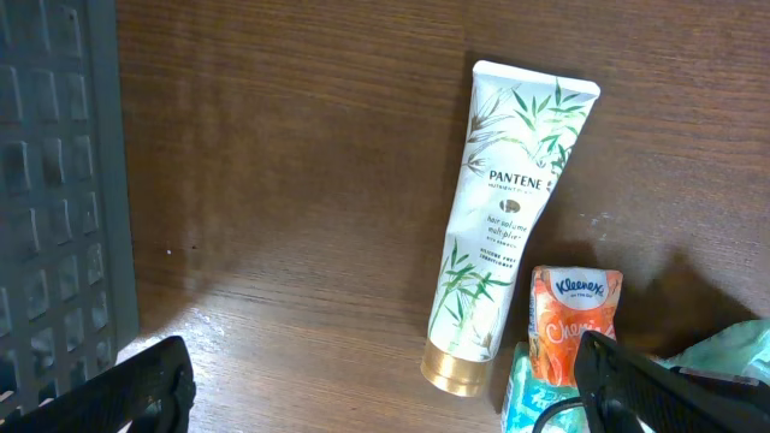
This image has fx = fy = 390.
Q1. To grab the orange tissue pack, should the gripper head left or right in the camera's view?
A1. right

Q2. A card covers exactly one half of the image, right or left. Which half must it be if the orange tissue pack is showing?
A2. left

